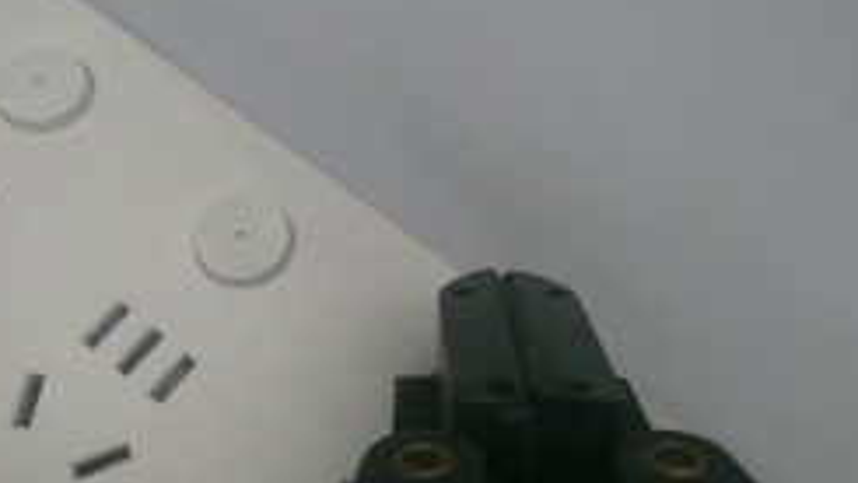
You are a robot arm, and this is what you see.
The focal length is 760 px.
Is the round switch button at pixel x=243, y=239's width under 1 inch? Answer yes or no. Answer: Yes
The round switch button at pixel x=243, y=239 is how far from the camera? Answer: Roughly 112 millimeters
